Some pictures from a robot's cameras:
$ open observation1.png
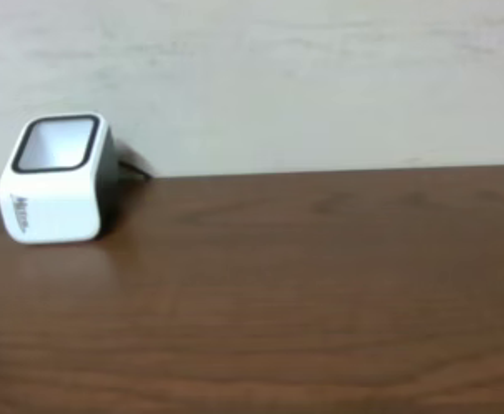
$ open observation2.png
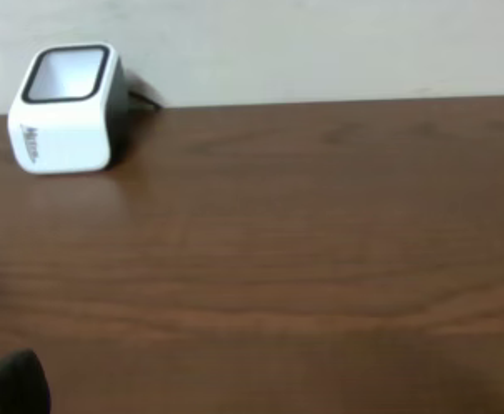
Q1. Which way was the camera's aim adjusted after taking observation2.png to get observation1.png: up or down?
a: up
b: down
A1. a: up

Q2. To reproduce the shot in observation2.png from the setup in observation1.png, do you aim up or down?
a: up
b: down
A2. b: down

